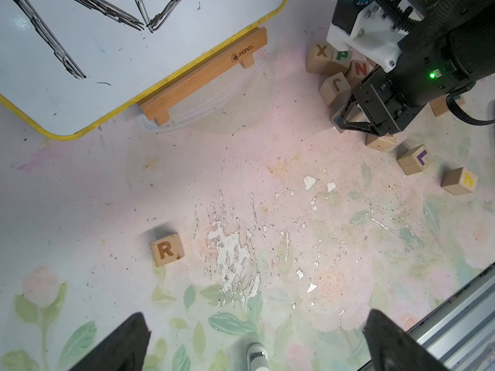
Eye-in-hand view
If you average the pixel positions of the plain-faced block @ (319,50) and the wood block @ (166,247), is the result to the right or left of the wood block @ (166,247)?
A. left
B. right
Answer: B.
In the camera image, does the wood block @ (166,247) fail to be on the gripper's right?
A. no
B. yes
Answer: B.
